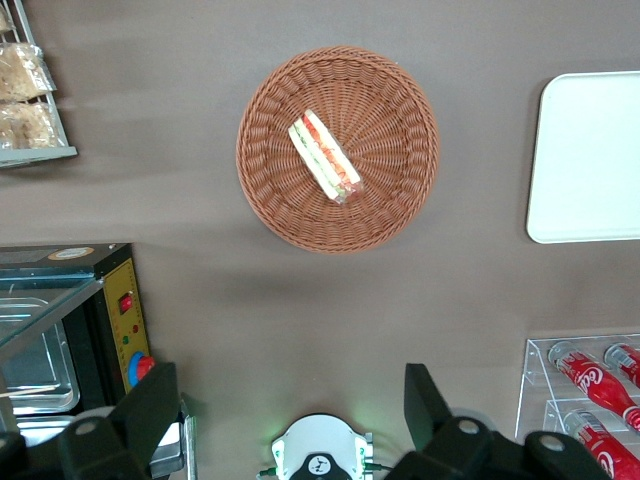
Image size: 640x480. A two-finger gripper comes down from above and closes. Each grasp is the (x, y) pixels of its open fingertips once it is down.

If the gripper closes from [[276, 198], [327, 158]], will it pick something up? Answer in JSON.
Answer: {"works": false, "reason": "finger_hits_object"}

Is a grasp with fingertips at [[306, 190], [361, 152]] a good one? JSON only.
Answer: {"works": true}

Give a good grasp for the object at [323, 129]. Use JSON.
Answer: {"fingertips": [[305, 176], [344, 140]]}

